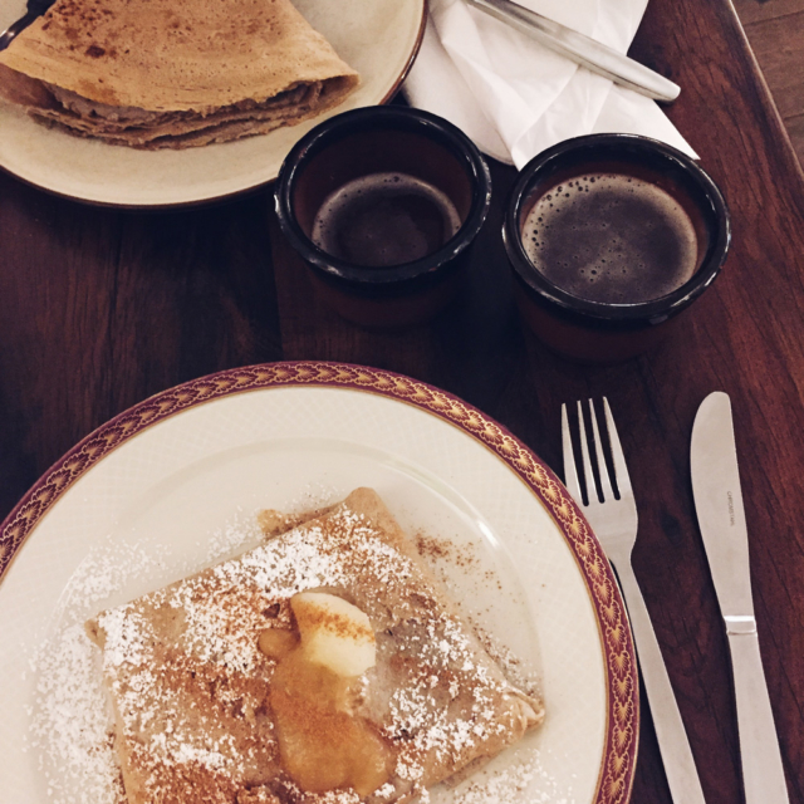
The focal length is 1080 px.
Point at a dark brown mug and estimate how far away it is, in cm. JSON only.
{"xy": [611, 315], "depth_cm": 41.8}
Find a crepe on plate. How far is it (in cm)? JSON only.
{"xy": [287, 704], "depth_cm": 42.0}
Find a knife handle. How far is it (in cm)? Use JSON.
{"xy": [755, 725], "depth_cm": 42.6}
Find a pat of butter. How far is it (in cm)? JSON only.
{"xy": [334, 633], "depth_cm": 42.7}
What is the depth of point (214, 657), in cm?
43.3
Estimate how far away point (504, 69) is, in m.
0.536
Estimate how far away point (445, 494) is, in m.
0.455
